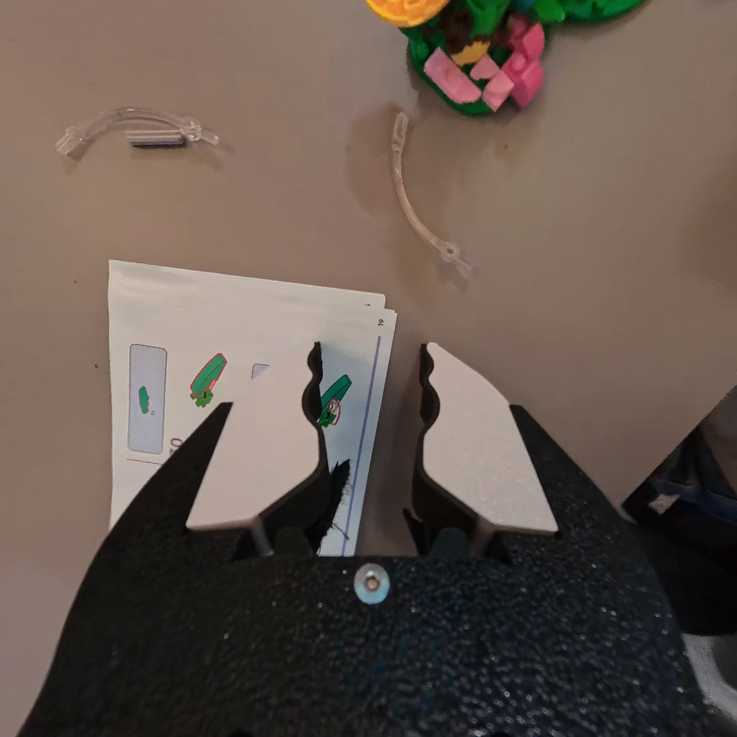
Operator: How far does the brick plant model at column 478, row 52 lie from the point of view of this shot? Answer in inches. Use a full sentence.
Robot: The brick plant model at column 478, row 52 is at a depth of 4.4 inches.
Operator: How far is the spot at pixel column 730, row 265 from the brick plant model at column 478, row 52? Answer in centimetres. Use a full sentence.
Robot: The 3D distance between the spot at pixel column 730, row 265 and the brick plant model at column 478, row 52 comes to 14.1 centimetres.
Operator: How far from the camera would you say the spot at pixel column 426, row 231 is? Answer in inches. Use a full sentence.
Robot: The depth of the spot at pixel column 426, row 231 is 5.3 inches.
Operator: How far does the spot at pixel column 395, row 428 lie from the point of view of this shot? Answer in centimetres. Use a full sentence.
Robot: Seen from the camera, the spot at pixel column 395, row 428 lies at a depth of 15.3 centimetres.
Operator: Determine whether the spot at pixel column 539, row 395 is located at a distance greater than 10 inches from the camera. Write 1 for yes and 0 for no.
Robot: 0
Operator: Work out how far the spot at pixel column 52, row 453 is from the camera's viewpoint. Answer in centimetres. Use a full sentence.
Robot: The spot at pixel column 52, row 453 sits 15.7 centimetres from the camera.
